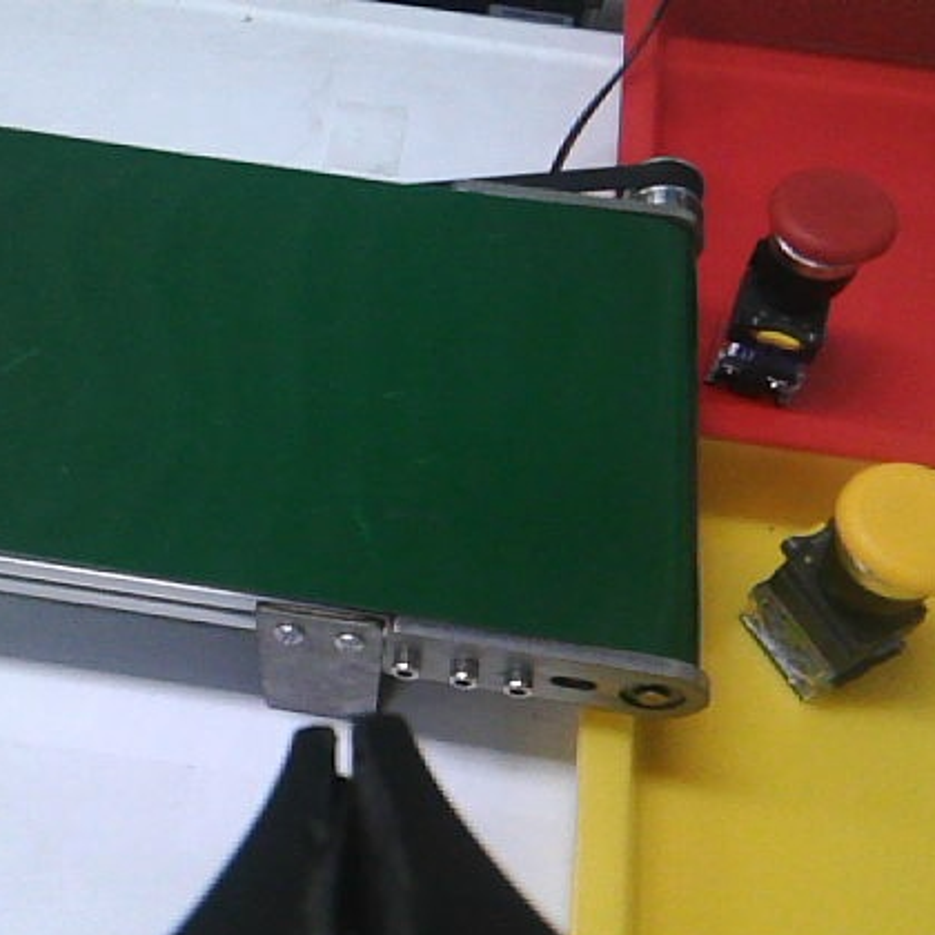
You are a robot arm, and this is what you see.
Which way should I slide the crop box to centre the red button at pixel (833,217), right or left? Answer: Right
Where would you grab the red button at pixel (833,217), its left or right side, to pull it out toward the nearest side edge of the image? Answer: Right
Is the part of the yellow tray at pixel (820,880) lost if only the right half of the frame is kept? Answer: No
